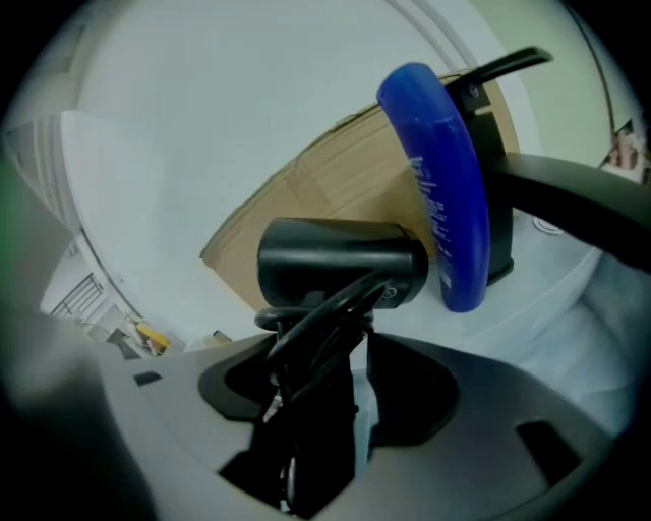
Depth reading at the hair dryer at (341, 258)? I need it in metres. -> 0.103 m
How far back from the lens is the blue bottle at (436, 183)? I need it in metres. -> 0.063 m
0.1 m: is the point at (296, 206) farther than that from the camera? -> Yep
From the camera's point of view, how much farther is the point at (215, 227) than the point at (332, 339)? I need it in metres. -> 0.165 m
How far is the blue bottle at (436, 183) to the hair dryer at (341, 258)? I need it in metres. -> 0.071 m
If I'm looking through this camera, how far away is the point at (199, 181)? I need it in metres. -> 0.214 m
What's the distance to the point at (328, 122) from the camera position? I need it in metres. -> 0.151 m
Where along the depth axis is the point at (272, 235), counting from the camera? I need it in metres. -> 0.104 m
